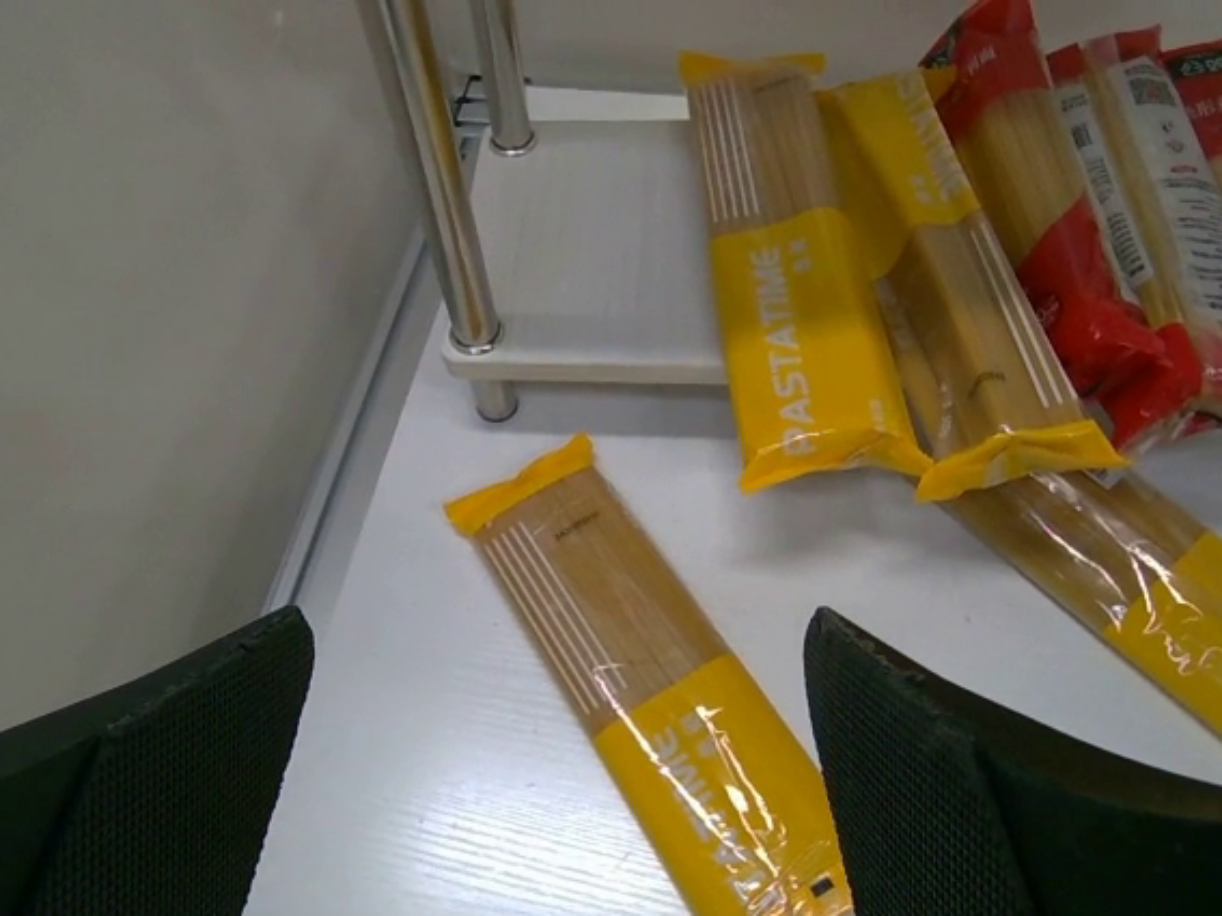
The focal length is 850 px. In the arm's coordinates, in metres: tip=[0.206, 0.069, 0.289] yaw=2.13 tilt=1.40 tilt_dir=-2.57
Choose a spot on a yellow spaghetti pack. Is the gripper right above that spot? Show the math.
Yellow spaghetti pack: pixel (723, 787)
Spot straight below the gripper: (610, 859)
Gap right in the picture ≈ 0.052 m
Gap up in the picture ≈ 0.026 m
Picture right, in the arm's axes = (cos(yaw), sin(yaw)) = (cos(2.13), sin(2.13)) = (-0.531, 0.848)
Picture up, in the arm's axes = (-sin(yaw), cos(yaw)) = (-0.848, -0.531)
Move = gap right · picture right + gap up · picture up = 0.052 · (-0.531, 0.848) + 0.026 · (-0.848, -0.531) = (-0.050, 0.030) m
Target = tip + move = (0.206, 0.069) + (-0.050, 0.030) = (0.156, 0.099) m
Length of the move = √((-0.050)² + 0.030²) = 0.058 m
Lined up (within 0.02 m)? 0.058 ≥ 0.02, so no
